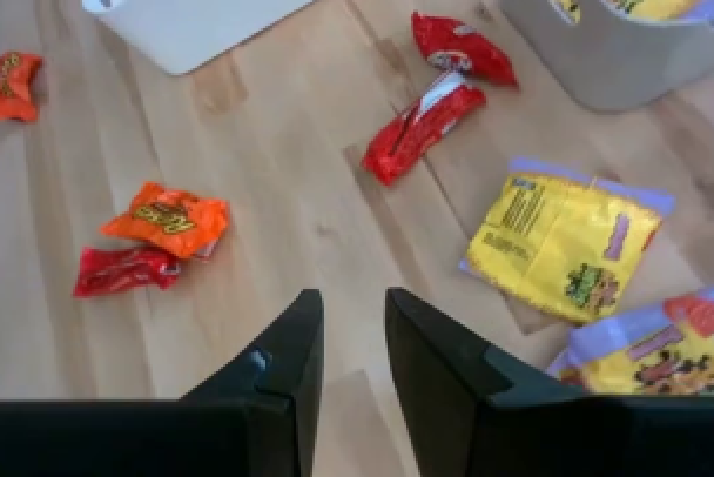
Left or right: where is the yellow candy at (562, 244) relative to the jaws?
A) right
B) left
A)
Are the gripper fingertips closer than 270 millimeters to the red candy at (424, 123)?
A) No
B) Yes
B)
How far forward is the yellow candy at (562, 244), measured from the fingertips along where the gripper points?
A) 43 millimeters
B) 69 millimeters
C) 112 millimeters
C)
